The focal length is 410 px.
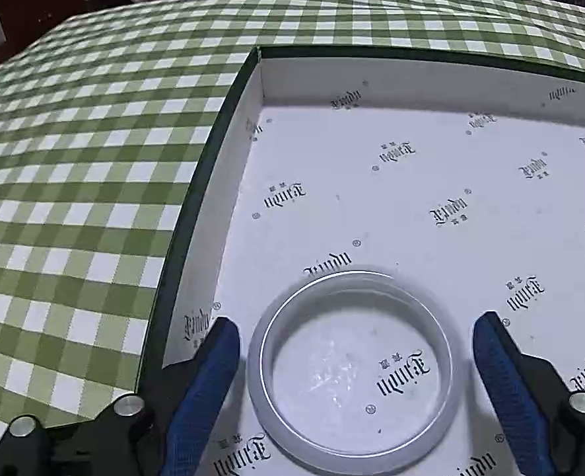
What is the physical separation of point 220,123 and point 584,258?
167 mm

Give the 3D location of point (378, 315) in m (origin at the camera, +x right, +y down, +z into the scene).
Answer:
(0.030, 0.027, 0.139)

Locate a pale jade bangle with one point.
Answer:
[357,371]

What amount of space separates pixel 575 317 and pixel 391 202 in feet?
0.30

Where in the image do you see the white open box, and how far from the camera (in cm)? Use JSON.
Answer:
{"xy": [484, 201], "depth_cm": 16.6}

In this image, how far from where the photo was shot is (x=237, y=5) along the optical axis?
0.33 m

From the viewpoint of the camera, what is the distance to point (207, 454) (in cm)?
11.5

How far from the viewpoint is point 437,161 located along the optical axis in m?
0.18

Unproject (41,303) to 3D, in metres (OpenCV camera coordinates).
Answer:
(-0.114, 0.030, 0.155)

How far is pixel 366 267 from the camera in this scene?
0.15 metres

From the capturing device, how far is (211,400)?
0.310 feet

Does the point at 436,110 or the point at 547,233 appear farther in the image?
the point at 436,110

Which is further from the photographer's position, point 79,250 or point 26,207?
point 26,207

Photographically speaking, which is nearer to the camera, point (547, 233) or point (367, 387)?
point (367, 387)

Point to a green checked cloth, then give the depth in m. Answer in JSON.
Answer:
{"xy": [21, 207], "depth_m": 0.193}

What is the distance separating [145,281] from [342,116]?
0.13m

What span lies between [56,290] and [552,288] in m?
0.21

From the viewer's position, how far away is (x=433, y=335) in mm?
128

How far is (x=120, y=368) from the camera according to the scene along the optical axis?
0.448ft

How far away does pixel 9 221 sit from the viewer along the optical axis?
0.616 ft
